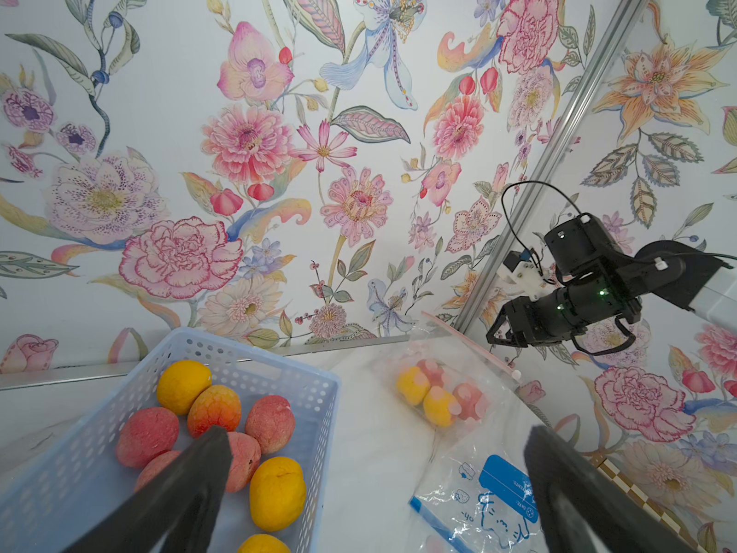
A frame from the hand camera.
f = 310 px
Input: Looking at the gripper, is the peach at (215, 409) off to its left or its right? Reply in plain English.
Output: To grasp the peach at (215, 409), the jaws have to slide left.
Input: how far is the peach at (215, 409) in front of gripper along the direction its pointing
I need it in centimetres. Reply in plain English.
Output: Counting only the direction the gripper points, the peach at (215, 409) is ahead of the jaw tips by 21.2 cm.
Input: I need the approach-axis distance from the fingertips to the blue basket at (77, 485). I need it in centimetres. Reply in plain English.
Output: The forward distance from the fingertips along the tool axis to the blue basket at (77, 485) is 12.5 cm.
Input: For alignment with the blue basket at (77, 485), what lateral step should the arm take, in centimetres? Reply in plain English.
Output: The TCP must translate sideways to align with the blue basket at (77, 485), by 30.5 cm to the left.
Input: up/down in my cam frame to face the blue basket at (77, 485)
Reply in plain English.
Output: To aim directly at the blue basket at (77, 485), the end effector must shift, in its own camera frame, down.
